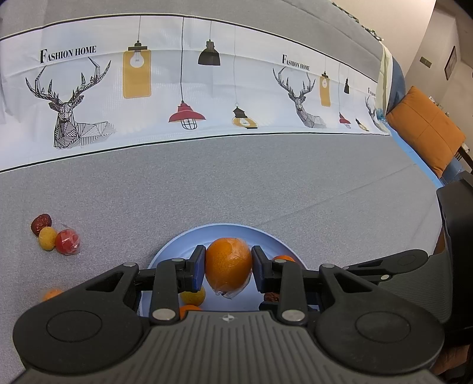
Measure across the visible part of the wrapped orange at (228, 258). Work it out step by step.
True size ≈ 4.1 cm
Opposite edges: (226, 298), (230, 237)
Size in pixels = √((230 - 226)² + (298 - 237)²) = 61 px
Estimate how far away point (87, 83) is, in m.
0.326
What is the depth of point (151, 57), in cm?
37.5
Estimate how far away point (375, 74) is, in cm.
80.9
